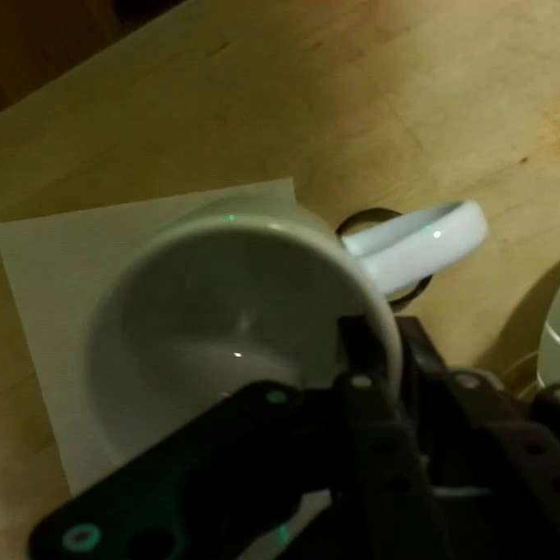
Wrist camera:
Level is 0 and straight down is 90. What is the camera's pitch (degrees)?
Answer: Around 74°.
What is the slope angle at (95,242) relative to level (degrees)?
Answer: Around 1°.
